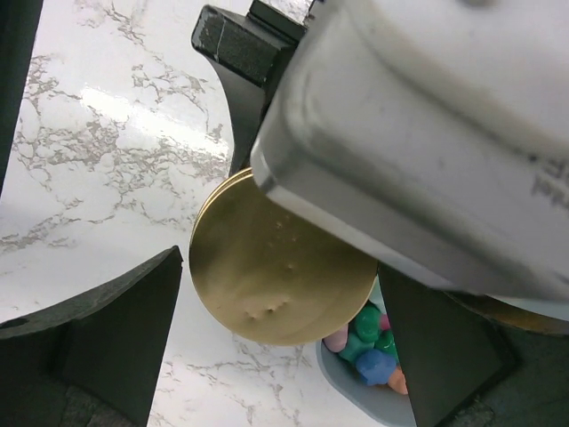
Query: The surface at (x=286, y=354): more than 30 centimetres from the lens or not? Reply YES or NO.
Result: NO
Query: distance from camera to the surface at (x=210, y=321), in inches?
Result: About 9 inches.
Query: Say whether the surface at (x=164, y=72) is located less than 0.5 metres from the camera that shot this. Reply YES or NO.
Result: YES
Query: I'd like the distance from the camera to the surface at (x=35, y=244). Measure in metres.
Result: It's about 0.22 metres away.
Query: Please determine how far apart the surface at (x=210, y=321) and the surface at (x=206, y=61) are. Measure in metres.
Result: Around 0.16 metres, point to point.
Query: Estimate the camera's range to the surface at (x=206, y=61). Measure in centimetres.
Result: About 19 centimetres from the camera.
